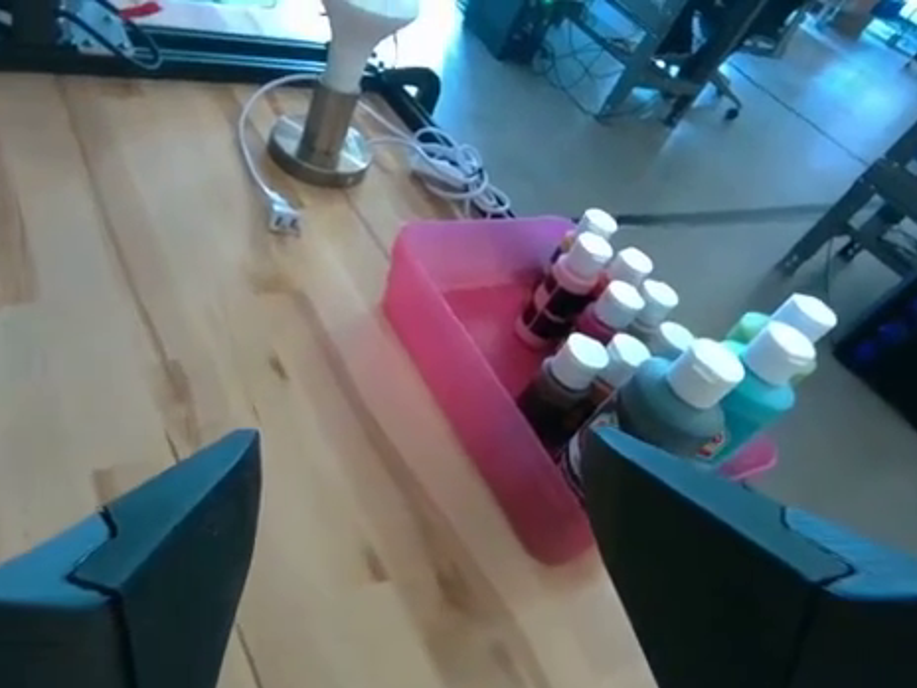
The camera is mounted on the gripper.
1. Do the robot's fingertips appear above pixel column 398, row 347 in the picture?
Nope
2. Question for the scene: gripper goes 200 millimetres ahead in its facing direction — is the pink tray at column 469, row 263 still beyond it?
Yep
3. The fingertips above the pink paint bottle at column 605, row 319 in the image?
Nope
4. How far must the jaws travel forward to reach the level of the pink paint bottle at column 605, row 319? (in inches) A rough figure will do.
13
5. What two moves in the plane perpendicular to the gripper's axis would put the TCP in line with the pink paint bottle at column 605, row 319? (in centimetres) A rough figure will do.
right: 15 and down: 8
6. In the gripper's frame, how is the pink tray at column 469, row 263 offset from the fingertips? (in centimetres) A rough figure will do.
right: 6, down: 6 and forward: 42
